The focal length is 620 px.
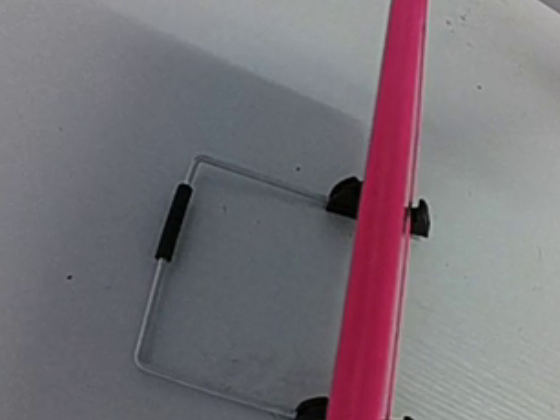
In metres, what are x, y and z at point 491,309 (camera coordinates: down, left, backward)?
(0.071, -0.151, -0.422)

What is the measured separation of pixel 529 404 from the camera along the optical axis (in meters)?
0.386

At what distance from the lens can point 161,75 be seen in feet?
1.547

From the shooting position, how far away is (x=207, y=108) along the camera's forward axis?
463 mm

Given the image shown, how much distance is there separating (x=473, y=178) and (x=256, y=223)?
19.1 centimetres

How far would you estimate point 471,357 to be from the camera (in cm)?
39.6

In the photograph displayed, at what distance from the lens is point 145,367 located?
1.133 ft

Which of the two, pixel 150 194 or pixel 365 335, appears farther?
pixel 150 194

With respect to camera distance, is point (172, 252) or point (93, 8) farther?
point (93, 8)

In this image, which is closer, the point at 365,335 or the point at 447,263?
the point at 365,335

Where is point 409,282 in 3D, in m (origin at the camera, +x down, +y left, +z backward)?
(0.049, -0.089, -0.418)

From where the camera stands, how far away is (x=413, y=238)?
44.0 centimetres

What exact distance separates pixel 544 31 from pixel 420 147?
0.290 m

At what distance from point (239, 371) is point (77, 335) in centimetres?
9.8

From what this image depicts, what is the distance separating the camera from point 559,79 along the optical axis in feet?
1.981

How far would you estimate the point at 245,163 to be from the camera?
0.442m

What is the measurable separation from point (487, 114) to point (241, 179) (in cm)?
24.9
